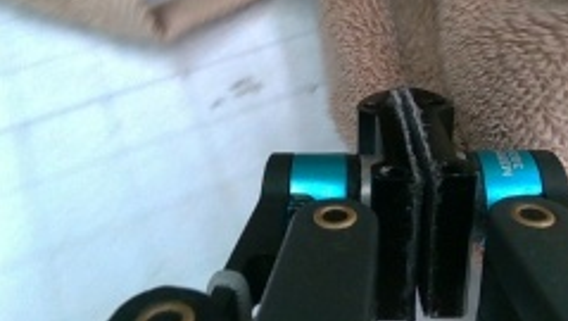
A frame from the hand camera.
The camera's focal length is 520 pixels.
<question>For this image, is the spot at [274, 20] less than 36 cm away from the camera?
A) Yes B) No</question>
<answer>A</answer>
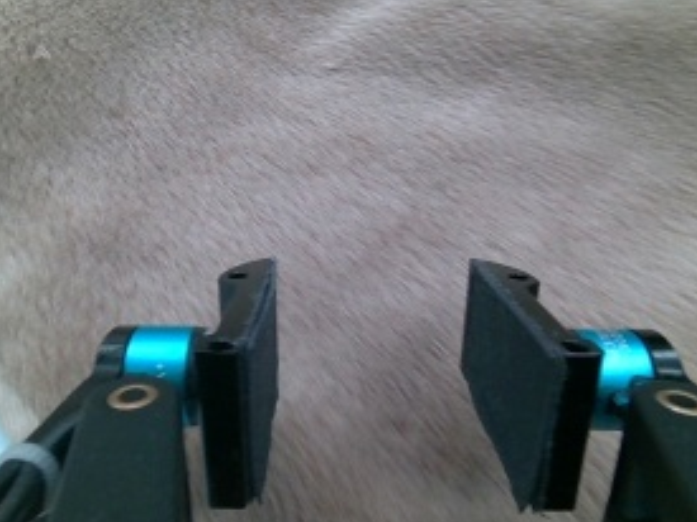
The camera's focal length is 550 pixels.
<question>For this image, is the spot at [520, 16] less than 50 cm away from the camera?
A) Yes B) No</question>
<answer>A</answer>
